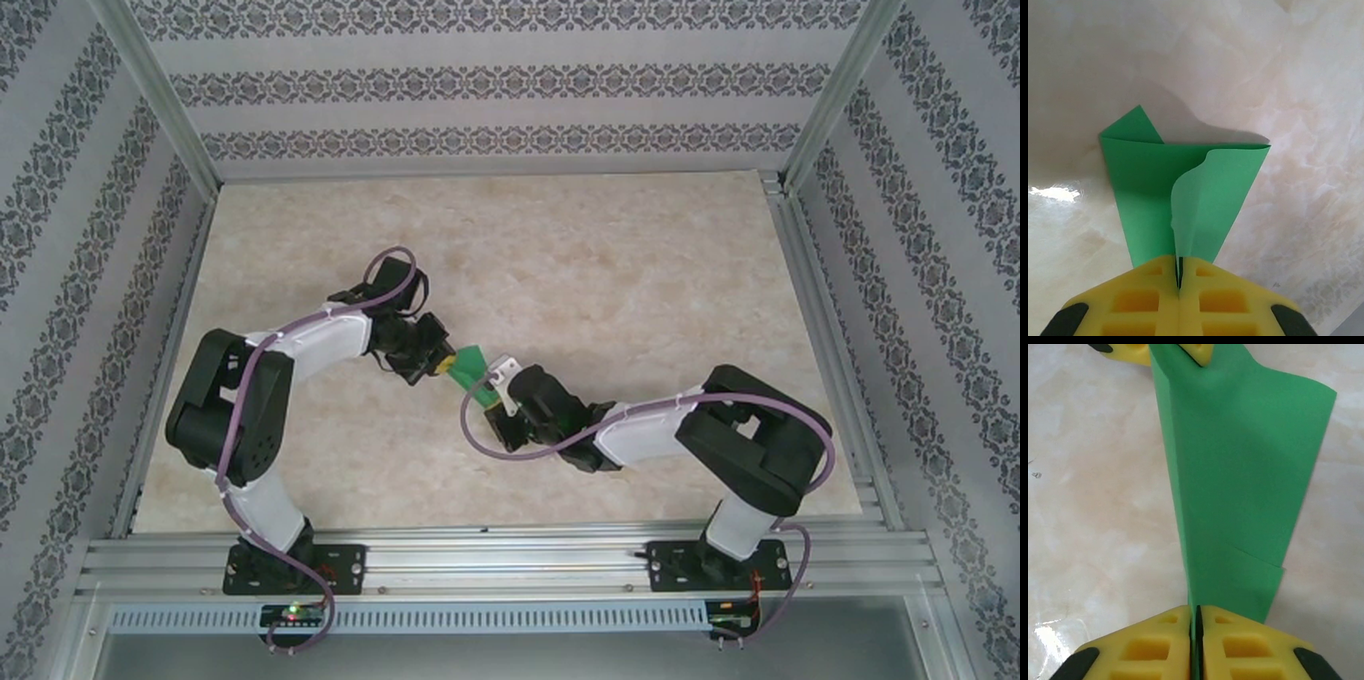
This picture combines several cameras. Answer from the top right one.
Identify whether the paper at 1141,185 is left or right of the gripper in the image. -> Pretty sure it's left.
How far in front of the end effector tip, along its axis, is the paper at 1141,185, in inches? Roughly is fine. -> About 1 in.
